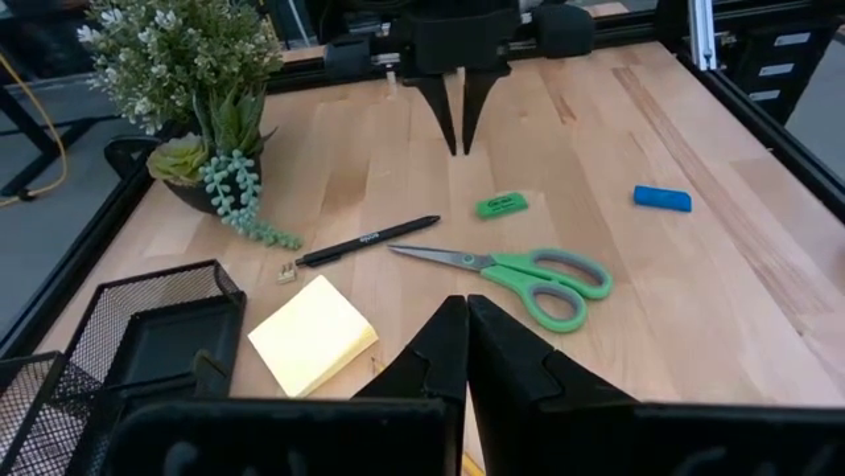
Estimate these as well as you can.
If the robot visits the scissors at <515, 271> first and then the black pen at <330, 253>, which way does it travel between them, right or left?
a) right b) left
b
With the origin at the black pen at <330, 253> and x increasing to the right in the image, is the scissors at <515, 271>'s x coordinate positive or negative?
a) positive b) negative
a
